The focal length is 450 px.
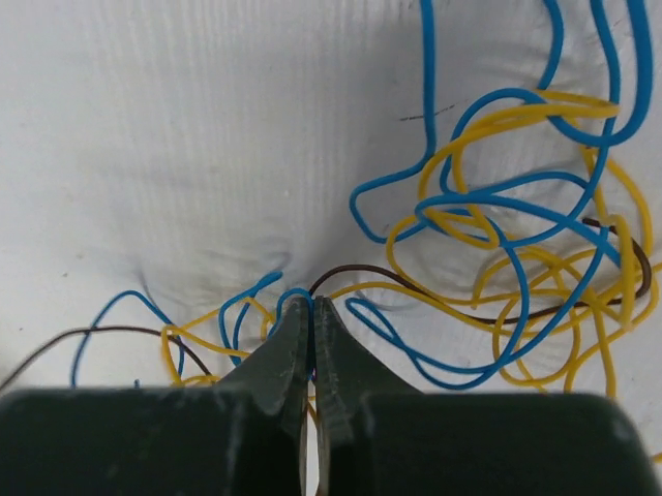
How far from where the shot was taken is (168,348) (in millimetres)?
196

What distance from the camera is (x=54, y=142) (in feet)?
0.487

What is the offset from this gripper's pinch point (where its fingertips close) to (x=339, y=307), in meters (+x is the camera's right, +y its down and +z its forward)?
(0.010, 0.004, 0.012)

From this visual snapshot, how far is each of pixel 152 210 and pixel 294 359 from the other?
93 millimetres

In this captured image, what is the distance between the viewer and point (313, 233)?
0.478 feet

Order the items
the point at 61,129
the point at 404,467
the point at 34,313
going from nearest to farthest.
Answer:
the point at 404,467
the point at 61,129
the point at 34,313

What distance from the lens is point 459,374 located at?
0.546ft

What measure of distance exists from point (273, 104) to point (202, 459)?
10.9 cm

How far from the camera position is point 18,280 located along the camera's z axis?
0.651 feet

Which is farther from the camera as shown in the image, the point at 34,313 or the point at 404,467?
the point at 34,313

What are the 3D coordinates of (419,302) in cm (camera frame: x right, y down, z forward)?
(2.9, 1.8, 15.2)

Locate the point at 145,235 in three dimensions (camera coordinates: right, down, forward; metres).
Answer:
(-0.070, -0.005, 0.163)

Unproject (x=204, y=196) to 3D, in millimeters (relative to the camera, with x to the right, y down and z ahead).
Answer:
(-43, -17, 147)

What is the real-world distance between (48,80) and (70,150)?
23 mm

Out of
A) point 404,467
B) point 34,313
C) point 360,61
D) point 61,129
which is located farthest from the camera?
point 34,313

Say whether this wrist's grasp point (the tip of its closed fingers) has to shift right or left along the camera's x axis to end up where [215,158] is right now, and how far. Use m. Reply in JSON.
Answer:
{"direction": "left", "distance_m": 0.029}

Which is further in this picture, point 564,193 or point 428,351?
point 428,351

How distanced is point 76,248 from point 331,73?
129 millimetres

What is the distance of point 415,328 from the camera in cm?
15.9

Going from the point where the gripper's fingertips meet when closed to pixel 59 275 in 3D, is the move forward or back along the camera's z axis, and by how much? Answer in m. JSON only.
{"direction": "forward", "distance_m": 0.040}

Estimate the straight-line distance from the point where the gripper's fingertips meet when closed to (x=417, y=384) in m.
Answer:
0.061

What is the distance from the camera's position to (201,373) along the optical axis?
20.5 centimetres

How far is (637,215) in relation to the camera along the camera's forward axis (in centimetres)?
11.9

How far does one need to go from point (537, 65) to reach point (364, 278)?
3.12 inches

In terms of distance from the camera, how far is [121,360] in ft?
0.703

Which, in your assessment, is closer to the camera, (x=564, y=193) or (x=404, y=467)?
(x=404, y=467)

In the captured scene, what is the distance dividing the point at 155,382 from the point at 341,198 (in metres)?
0.148
